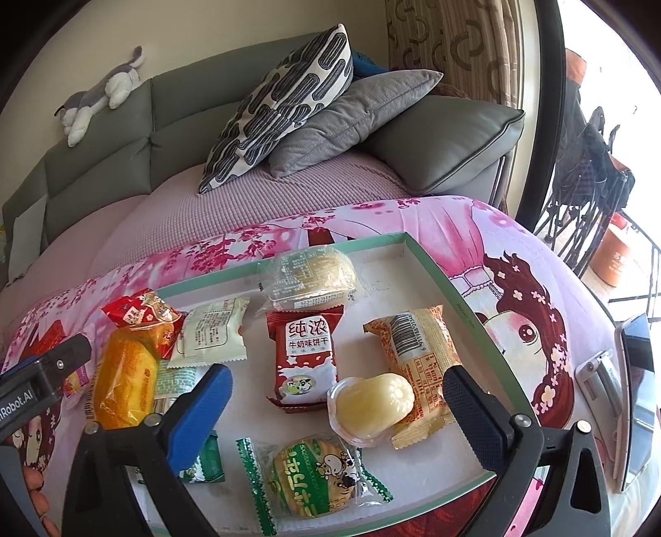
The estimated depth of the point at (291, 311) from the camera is 191 millimeters.
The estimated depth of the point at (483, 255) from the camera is 261 millimeters.
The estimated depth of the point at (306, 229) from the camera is 317 millimeters.
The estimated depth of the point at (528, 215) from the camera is 712 millimeters.
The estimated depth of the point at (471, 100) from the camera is 353 millimeters.
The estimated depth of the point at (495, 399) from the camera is 73 millimeters.
